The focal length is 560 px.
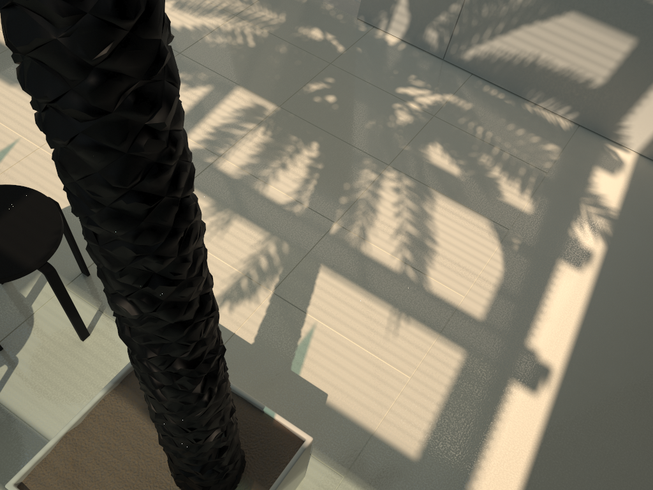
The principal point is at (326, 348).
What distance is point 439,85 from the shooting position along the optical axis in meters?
5.28

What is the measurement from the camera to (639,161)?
5024 mm

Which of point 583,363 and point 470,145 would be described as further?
point 470,145

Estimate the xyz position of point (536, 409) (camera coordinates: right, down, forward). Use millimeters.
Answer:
(1387, 401, 3669)

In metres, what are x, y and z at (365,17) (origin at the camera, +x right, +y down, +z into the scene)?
(0.39, -3.35, 5.64)

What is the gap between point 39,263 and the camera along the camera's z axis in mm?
2949

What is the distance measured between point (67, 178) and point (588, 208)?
4.62 metres

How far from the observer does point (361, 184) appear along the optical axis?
4.54 meters

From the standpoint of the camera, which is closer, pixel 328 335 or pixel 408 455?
pixel 408 455

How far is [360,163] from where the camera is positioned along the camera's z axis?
4.65m

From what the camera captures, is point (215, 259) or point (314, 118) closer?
point (215, 259)

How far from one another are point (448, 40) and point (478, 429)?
12.9 ft

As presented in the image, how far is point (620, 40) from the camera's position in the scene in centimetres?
465

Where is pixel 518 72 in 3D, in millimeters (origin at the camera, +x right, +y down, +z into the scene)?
(1791, -2579, 5195)

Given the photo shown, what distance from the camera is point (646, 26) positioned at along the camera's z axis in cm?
451

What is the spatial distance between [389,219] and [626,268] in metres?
1.90

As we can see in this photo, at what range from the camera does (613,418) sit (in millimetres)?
3690

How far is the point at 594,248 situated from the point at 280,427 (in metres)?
3.13

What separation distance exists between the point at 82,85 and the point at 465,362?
3.30 metres

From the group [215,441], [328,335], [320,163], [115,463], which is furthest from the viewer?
[320,163]

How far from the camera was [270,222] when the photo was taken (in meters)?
4.23

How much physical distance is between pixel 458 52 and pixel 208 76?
7.89 ft

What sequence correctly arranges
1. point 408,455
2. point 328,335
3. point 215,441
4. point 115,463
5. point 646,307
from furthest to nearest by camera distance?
point 646,307 > point 328,335 > point 408,455 > point 115,463 > point 215,441
